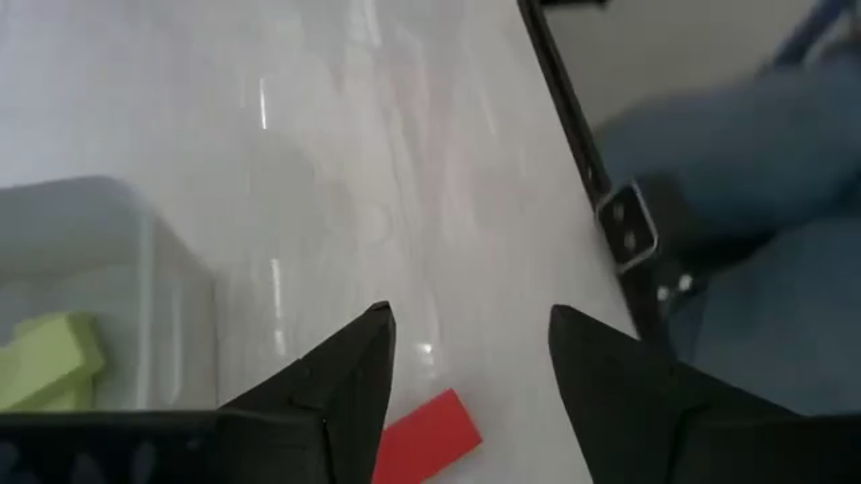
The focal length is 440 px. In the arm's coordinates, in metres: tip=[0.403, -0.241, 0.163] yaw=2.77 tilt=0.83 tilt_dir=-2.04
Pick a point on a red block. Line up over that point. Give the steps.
Red block: pixel (428, 438)
Spot straight below the gripper: (427, 399)
Error right in the picture: about 0.001 m
Error up in the picture: about -0.019 m
Picture right, in the arm's axes = (cos(yaw), sin(yaw)) = (cos(2.77), sin(2.77)) = (-0.932, 0.363)
Picture up, in the arm's axes = (-sin(yaw), cos(yaw)) = (-0.363, -0.932)
Move = error right * picture right + error up * picture up = 0.001 * (-0.932, 0.363) + (-0.019) * (-0.363, -0.932) = (0.006, 0.018) m
Target = tip + move = (0.403, -0.241) + (0.006, 0.018) = (0.409, -0.223) m
Distance to move = sqrt(0.006^2 + 0.018^2) = 0.019 m
Lined up already (within 0.02 m)? 0.019 < 0.02, so yes
